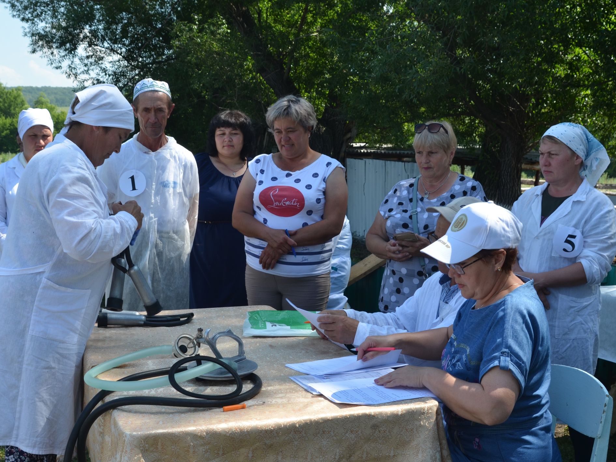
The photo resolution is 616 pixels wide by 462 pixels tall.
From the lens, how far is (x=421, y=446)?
1.70m

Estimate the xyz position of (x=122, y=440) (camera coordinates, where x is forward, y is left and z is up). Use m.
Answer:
(1.49, 0.49, -0.55)

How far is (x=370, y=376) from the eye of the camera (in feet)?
6.46

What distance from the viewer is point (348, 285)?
209 inches

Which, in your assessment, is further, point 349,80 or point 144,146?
point 349,80

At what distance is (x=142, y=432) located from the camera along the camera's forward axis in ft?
4.82

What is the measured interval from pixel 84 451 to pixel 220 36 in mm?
10274

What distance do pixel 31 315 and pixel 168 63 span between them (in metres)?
11.9

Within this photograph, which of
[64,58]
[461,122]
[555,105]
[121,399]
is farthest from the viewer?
[64,58]

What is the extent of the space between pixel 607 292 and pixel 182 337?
3109mm

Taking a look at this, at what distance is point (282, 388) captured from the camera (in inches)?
72.3

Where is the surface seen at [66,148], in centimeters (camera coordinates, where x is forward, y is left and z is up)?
(212, 90, 31)

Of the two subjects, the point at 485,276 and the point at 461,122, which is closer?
the point at 485,276

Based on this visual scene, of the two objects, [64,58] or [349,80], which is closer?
[349,80]

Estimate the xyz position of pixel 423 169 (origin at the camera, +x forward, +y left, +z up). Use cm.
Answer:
(325, -66, 35)

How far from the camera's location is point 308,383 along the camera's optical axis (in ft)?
6.13

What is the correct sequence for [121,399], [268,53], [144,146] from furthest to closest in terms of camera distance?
1. [268,53]
2. [144,146]
3. [121,399]

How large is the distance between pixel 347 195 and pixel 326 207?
150 mm

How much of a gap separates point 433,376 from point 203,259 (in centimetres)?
248

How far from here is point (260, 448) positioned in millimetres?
1552

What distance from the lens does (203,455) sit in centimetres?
151

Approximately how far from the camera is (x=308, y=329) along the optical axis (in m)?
2.53

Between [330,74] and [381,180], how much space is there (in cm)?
289
